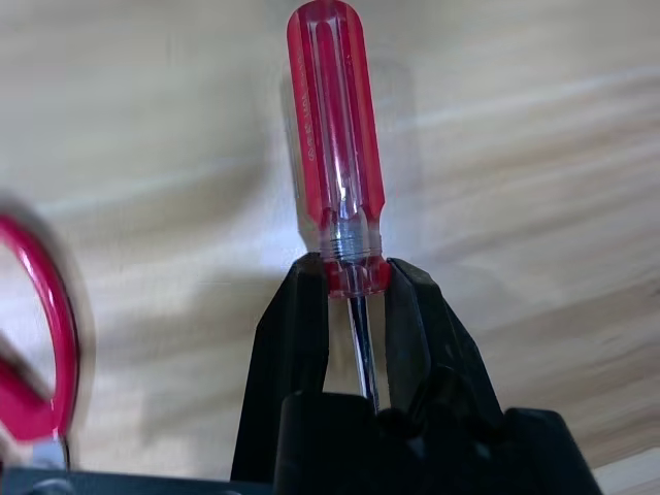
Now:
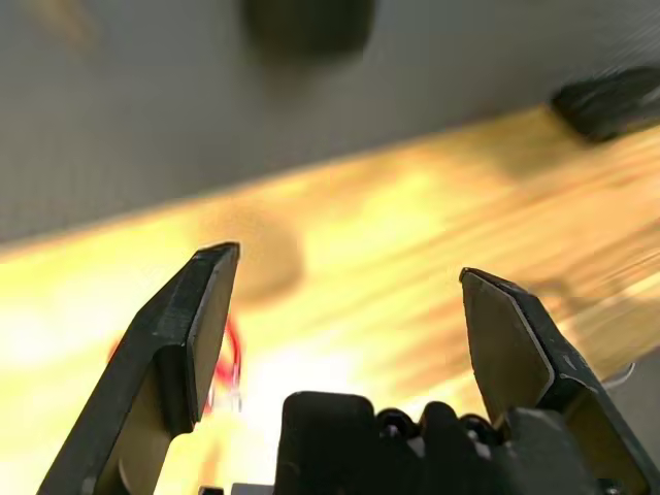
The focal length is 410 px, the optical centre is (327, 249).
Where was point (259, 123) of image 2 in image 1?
out of view
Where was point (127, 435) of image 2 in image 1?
on the gripper
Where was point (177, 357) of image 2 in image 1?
on the gripper
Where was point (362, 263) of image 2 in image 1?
hidden
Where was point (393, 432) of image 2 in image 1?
on the gripper
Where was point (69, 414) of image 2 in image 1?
out of view
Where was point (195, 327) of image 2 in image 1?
on the gripper
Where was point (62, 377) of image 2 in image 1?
out of view
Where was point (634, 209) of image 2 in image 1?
out of view
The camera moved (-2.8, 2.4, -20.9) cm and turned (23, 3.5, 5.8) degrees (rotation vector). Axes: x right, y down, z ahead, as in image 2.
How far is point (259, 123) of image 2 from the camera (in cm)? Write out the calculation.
In image 1: out of view, so can't triangulate
Depth: about 32.4 cm
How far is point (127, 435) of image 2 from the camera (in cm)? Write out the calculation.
In image 1: it moves with the camera, so can't triangulate
Depth: about 6.5 cm
